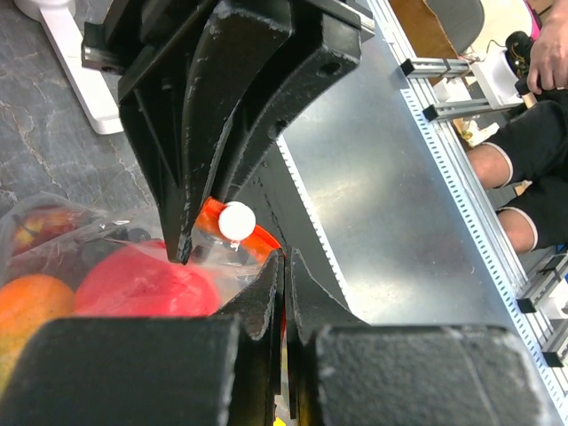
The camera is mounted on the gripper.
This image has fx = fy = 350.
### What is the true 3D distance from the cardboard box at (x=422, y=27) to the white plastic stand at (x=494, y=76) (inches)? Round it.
Around 16 in

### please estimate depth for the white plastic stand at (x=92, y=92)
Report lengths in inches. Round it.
Around 15 in

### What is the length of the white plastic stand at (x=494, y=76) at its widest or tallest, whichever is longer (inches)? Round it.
Around 5 in

